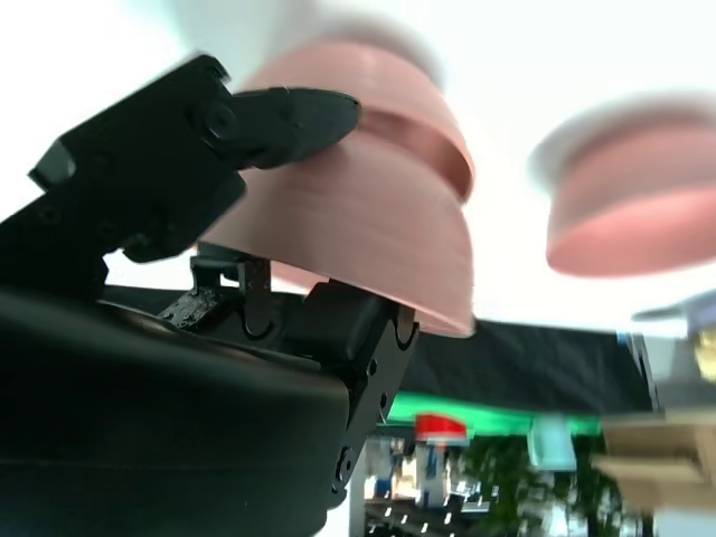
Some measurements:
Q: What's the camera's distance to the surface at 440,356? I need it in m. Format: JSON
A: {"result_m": 0.782}
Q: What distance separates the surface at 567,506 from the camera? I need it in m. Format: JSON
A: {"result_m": 3.519}
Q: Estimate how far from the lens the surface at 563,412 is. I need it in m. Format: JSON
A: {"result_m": 0.818}
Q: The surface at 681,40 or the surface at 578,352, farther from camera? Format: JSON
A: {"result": "surface at 578,352"}
